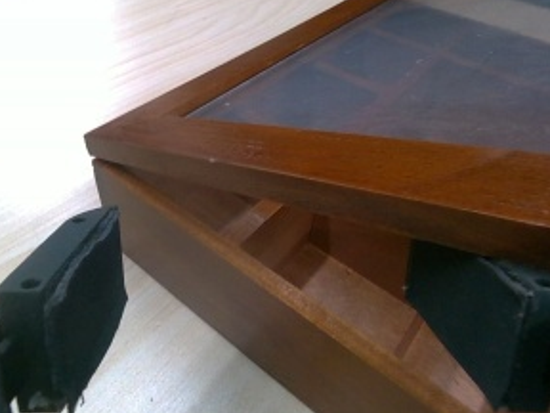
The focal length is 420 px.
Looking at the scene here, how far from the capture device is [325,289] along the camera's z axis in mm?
187

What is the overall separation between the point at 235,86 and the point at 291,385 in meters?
0.132

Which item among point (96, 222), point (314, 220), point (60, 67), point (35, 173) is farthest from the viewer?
point (60, 67)

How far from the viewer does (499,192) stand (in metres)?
0.077

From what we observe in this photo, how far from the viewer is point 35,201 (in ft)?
0.662

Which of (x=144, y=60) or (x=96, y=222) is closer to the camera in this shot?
(x=96, y=222)

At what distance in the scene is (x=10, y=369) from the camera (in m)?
0.060

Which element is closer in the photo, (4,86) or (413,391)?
(413,391)

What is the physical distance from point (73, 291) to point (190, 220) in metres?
0.070

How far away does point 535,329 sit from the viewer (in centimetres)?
6.6

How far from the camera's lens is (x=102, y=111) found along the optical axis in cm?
26.1

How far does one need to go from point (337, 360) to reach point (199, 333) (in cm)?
6.5

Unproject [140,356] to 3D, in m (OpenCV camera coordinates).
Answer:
(-0.053, 0.059, 0.157)

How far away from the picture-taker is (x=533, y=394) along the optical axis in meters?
0.070

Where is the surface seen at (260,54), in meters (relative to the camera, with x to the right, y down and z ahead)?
(-0.008, -0.080, 0.219)

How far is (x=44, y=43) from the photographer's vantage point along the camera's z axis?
31.7 centimetres

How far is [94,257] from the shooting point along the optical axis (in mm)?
78

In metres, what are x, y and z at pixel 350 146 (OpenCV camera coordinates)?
(0.017, -0.014, 0.099)

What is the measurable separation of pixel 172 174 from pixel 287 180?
4.7 centimetres

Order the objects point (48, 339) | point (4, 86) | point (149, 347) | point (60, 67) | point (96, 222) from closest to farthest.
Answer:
point (48, 339) < point (96, 222) < point (149, 347) < point (4, 86) < point (60, 67)

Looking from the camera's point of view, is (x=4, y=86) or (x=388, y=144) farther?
(x=4, y=86)

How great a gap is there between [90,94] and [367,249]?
0.212m

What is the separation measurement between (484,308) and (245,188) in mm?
54
